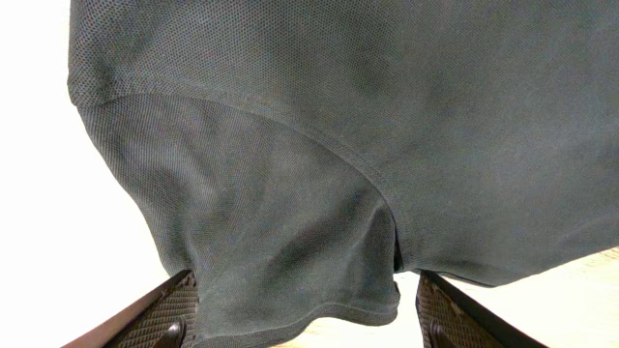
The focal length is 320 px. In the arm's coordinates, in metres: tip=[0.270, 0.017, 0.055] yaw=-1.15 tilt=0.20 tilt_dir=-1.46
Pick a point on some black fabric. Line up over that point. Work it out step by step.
Black fabric: at (319, 130)
Where the gripper would land: (281, 175)
Error right in the image ≈ 0.018 m
Error up in the image ≈ 0.023 m
Image right, in the arm's axes = (cos(yaw), sin(yaw)) = (cos(-1.15), sin(-1.15)) = (0.408, -0.913)
Image up, in the arm's axes = (-sin(yaw), cos(yaw)) = (0.913, 0.408)
Move = error right × image right + error up × image up = 0.018 × (0.408, -0.913) + 0.023 × (0.913, 0.408) = (0.028, -0.007) m
Target = tip + move = (0.270, 0.017) + (0.028, -0.007) = (0.298, 0.010) m
Length of the move = √(0.028² + (-0.007)²) = 0.029 m
Lined up before moving (within 0.02 m)? 0.029 ≥ 0.02, so no
